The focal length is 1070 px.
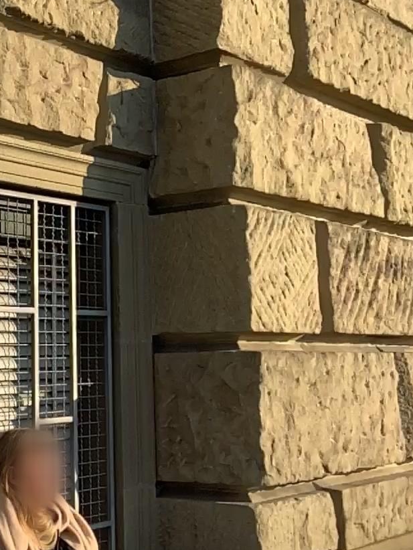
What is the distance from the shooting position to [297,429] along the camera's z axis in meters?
3.83

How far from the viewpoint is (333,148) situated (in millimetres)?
4241

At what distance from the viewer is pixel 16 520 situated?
3040 millimetres

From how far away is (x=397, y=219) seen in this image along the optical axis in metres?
4.66

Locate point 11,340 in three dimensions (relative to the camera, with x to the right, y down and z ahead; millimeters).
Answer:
(-646, 217, 3520)

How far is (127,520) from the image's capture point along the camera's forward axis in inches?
150

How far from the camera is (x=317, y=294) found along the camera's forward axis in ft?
13.3

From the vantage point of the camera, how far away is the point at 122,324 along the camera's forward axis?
382 centimetres

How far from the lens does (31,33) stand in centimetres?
338

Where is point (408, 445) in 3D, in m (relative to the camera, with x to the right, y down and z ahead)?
(0.83, 0.70, 4.57)

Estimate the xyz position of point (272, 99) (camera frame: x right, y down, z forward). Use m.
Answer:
(0.24, -0.64, 3.90)

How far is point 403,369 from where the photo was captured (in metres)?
4.58

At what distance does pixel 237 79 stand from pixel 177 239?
0.61 m
